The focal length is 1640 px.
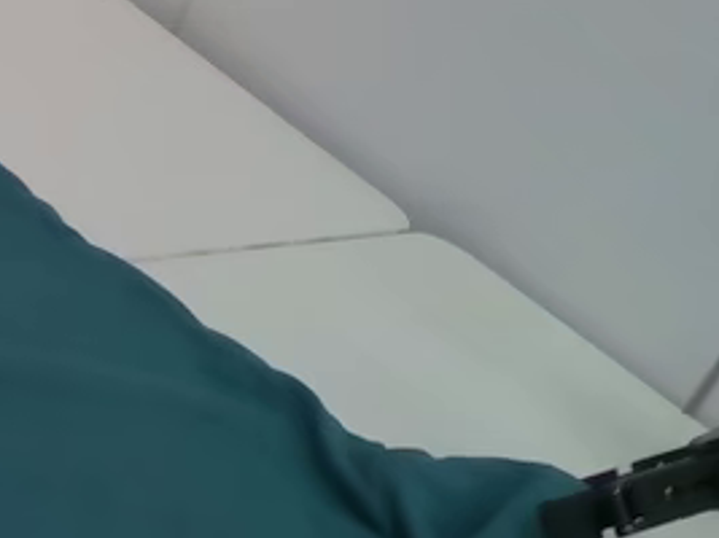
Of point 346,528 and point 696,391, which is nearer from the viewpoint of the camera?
point 346,528

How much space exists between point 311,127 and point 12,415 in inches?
18.14

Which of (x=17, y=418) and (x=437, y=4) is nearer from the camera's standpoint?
(x=17, y=418)

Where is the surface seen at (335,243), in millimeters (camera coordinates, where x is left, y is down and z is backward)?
(12, -13, -819)

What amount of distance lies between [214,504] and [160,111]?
36.5cm

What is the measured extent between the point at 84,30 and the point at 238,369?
347 mm

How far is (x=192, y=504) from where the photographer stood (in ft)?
1.73

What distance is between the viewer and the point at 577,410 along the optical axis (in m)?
0.79

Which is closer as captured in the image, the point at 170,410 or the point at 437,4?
the point at 170,410

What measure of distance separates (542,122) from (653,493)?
39.3 cm

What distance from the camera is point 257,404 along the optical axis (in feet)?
2.00

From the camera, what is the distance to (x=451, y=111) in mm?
918

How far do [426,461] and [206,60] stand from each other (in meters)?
0.44

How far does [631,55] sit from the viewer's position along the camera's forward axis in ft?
2.84

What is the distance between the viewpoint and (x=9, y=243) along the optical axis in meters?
0.63

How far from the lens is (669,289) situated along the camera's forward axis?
86.8 cm

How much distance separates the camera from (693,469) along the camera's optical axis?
0.52m

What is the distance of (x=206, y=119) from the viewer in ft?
2.91

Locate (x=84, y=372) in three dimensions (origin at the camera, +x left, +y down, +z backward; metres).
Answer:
(0.094, 0.036, -0.571)

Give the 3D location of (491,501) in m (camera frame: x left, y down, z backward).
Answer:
(-0.047, 0.084, -0.587)

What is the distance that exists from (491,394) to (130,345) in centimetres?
20.2
